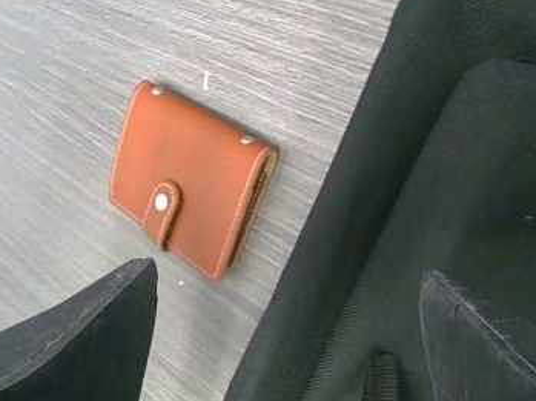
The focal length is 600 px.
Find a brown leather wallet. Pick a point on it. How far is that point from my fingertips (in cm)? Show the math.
Where the fingertips would meet: at (285, 278), depth ≈ 14.9 cm
Brown leather wallet: at (188, 178), depth ≈ 33.1 cm
Forward = object depth - fingertip depth = 33.1 - 14.9 = 18.2 cm
Right of the fingertips ≈ -5.7 cm
Down from the fingertips ≈ -3.2 cm
Distance = √(forward² + right² + down²) = √(18.2² + (-5.7)² + (-3.2)²) = 19.3 cm
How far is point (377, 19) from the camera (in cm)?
27.9
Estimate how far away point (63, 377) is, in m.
0.09
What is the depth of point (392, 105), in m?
0.17
